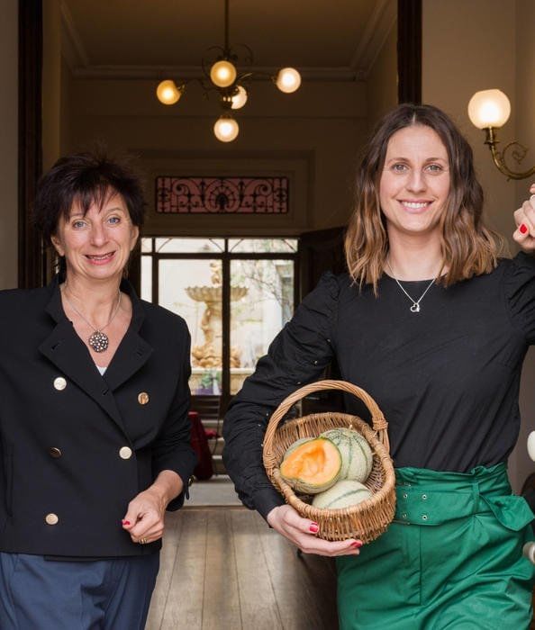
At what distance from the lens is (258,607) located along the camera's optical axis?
4992 mm

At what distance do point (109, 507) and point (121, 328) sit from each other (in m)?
0.41

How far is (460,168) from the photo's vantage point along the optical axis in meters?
2.02

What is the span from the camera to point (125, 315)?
7.55 ft

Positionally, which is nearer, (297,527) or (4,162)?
(297,527)

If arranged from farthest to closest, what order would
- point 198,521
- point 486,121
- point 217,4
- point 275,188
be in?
point 275,188 → point 217,4 → point 198,521 → point 486,121

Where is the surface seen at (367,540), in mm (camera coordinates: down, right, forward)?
(389, 173, 1688)

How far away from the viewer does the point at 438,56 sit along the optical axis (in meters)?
5.48

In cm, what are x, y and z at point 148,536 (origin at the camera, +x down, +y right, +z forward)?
(46, -25, 205)

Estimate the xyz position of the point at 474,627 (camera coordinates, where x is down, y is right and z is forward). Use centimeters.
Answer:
(57, 38, 179)

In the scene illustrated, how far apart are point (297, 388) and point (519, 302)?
0.51 metres

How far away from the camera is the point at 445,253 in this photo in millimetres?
2014

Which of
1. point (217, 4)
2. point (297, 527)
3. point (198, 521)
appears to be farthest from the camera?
point (217, 4)

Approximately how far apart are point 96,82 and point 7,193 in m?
6.34

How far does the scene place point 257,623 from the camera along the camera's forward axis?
186 inches

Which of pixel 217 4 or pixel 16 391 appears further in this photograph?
pixel 217 4

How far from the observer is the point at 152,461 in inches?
91.4

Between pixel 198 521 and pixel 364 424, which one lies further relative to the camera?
pixel 198 521

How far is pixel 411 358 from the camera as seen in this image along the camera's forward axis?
196 centimetres

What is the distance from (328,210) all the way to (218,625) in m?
7.26

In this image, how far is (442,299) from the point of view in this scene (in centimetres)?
200

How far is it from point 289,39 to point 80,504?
8.19 meters

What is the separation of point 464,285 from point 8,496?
105 cm
